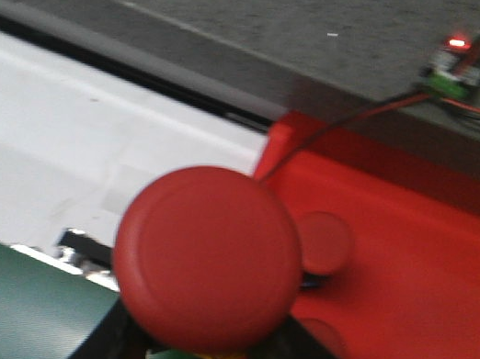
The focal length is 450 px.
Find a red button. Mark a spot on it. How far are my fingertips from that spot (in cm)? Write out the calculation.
Where the fingertips would meet: at (201, 322), depth ≈ 11.7 cm
Red button: at (208, 262), depth ≈ 8.3 cm
Ahead = object depth − fingertip depth = 8.3 − 11.7 = -3.4 cm
Right of the fingertips ≈ 0.0 cm
Down from the fingertips ≈ -2.0 cm
Total distance = √(ahead² + right² + down²) = √((-3.4)² + 0.0² + (-2.0)²) = 3.9 cm
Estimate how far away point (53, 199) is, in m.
0.342
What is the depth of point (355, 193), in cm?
34.9
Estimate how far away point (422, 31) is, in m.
0.293
